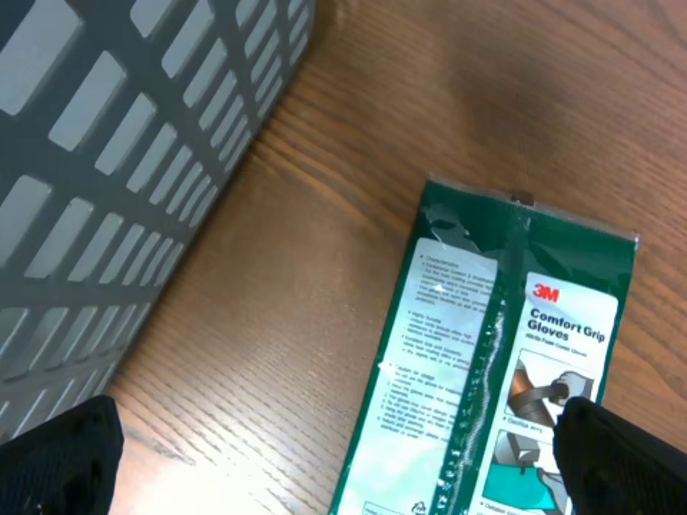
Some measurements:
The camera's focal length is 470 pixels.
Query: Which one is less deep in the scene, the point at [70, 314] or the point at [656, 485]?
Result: The point at [656, 485].
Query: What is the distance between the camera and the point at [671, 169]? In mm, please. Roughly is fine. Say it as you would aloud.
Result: Three hundred seven millimetres.
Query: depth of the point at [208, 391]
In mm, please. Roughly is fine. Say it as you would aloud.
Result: Two hundred eighty-seven millimetres.
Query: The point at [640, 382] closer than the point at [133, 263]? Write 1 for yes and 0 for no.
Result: 0
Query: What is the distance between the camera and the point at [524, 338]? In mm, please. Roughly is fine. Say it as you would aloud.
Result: Two hundred seventy-five millimetres.
